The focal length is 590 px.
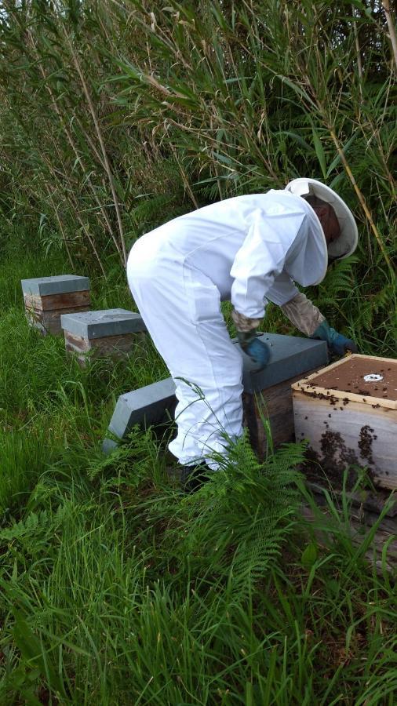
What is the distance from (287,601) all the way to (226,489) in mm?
399

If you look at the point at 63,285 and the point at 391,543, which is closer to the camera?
the point at 391,543

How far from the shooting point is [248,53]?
12.9 ft

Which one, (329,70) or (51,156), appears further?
(51,156)

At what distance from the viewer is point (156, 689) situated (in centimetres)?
149

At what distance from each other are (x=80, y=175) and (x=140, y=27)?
2.56m

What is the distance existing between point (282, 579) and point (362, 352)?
197cm

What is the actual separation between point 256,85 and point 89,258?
10.7ft

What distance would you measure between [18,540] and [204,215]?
1538 millimetres

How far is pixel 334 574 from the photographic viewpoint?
6.19ft

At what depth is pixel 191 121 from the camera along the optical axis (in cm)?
394

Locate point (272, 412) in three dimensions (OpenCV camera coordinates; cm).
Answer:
(33, 27, 268)

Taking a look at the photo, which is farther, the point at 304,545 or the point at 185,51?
the point at 185,51

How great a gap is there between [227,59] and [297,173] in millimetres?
901

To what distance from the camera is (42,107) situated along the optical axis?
564 centimetres

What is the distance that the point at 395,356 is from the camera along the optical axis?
3480 mm

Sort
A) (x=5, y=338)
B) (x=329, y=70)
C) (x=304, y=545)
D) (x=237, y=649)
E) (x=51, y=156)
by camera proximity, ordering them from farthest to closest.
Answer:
(x=51, y=156) → (x=5, y=338) → (x=329, y=70) → (x=304, y=545) → (x=237, y=649)

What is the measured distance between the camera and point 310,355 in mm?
2828

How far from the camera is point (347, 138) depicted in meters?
3.69

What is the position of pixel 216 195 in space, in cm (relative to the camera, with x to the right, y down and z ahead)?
(15, -132, 498)

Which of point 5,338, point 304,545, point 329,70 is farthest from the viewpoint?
point 5,338

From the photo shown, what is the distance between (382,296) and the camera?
11.1ft

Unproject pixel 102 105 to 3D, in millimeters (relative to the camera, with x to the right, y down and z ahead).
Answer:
(-859, -2213, 5312)
